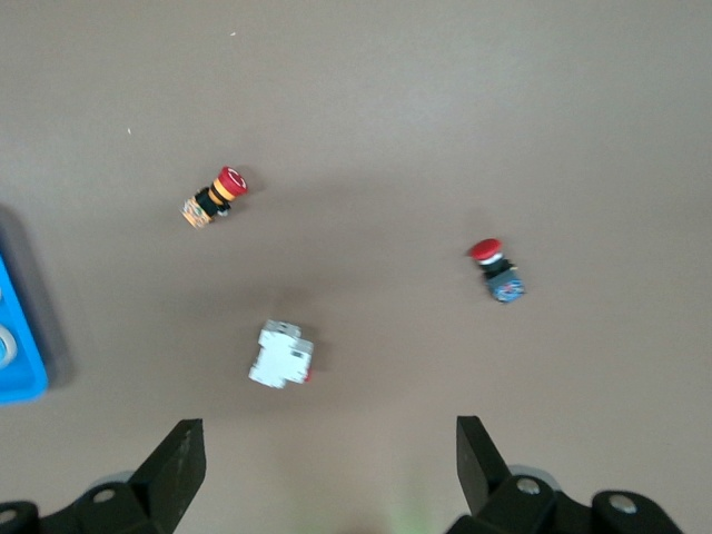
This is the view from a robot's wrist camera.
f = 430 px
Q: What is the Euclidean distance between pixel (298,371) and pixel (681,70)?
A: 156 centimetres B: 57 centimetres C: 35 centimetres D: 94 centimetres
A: B
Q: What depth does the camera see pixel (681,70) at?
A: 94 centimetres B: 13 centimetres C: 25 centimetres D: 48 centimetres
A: D
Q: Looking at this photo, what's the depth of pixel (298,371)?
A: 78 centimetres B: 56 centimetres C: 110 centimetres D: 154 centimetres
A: B
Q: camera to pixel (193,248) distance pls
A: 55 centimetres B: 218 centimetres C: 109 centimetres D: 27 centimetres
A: A
